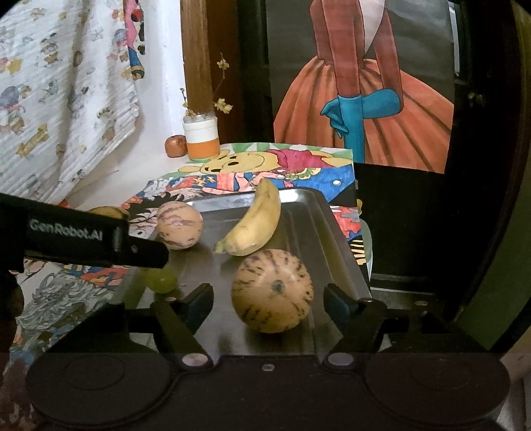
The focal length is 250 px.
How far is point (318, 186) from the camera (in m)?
0.339
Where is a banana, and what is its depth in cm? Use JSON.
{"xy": [254, 225], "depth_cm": 23.4}
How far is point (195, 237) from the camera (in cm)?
24.4
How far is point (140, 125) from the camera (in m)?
0.532
